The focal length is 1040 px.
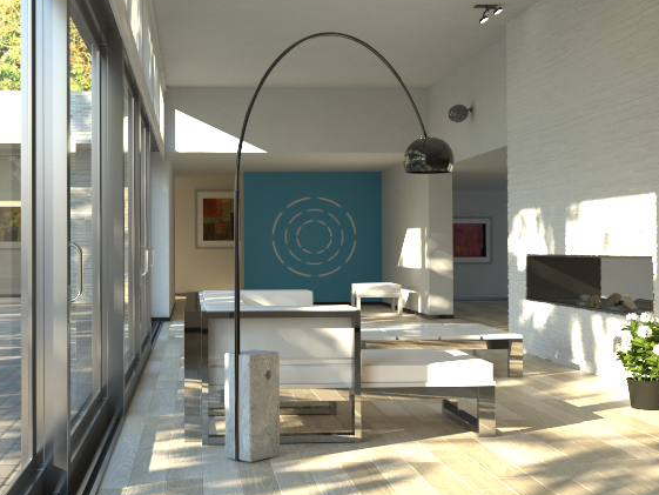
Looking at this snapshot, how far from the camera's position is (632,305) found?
799 centimetres

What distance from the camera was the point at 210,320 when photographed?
5079 millimetres

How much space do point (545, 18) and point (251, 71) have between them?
444 centimetres

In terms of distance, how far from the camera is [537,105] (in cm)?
907

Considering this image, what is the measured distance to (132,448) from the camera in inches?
193

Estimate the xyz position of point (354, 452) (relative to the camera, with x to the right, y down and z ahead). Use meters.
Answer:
(0.11, 0.95, 4.86)

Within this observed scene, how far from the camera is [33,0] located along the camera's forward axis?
3.92 metres

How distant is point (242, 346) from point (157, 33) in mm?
5744

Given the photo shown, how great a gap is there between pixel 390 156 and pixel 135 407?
884 centimetres

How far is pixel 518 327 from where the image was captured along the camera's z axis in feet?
31.5

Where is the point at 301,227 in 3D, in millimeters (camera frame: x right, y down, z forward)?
(-468, -329, 17115)

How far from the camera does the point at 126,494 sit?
3.99 meters

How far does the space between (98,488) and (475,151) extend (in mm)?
8209

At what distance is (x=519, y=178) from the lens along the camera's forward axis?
9538 millimetres

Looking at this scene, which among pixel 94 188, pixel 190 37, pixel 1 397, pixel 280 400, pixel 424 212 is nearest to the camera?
pixel 1 397

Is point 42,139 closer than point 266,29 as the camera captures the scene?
Yes

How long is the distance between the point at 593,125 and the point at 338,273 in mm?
9640

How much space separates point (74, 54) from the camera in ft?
15.0

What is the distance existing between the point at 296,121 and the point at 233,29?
3738 millimetres

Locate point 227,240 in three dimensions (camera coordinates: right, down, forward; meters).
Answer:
(-2.05, -0.14, 20.77)

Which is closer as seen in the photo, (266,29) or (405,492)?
(405,492)

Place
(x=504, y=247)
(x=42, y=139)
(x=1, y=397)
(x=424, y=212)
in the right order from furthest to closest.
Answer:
(x=504, y=247)
(x=424, y=212)
(x=42, y=139)
(x=1, y=397)

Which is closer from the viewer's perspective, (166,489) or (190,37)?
(166,489)
